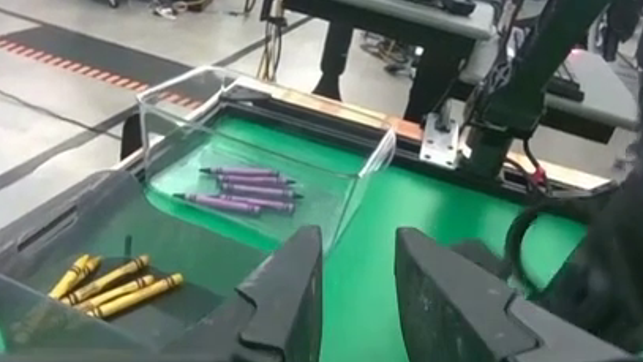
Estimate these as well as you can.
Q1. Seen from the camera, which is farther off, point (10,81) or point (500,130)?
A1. point (10,81)

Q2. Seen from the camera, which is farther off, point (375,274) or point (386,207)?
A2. point (386,207)

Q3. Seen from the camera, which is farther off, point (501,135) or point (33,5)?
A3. point (33,5)

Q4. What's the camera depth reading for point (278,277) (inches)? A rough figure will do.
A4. 3 in

